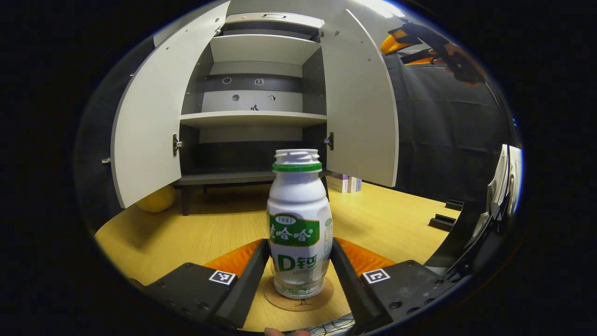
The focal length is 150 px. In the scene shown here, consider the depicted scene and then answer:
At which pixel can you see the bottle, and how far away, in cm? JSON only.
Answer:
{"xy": [299, 223], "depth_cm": 9.8}

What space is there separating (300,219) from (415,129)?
52.19 inches

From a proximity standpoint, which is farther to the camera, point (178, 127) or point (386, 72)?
point (178, 127)

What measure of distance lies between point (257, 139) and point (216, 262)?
0.60 meters

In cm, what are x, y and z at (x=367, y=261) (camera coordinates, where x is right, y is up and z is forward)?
(5.5, -8.1, 8.8)

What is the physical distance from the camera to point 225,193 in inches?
21.68

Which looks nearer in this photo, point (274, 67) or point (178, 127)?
point (178, 127)

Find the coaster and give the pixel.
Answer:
(288, 304)

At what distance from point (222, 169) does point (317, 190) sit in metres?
0.50

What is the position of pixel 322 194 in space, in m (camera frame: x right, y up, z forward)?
(0.019, -0.021, 0.110)

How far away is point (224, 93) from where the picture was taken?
1.853ft

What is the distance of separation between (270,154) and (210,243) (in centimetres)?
49.4

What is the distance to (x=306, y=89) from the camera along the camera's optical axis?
0.64m

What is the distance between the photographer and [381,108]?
10.10 inches

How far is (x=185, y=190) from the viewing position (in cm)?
34.6

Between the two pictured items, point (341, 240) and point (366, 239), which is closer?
point (341, 240)

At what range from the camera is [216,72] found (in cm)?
51.9

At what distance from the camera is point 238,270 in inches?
3.15

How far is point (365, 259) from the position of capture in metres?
0.09
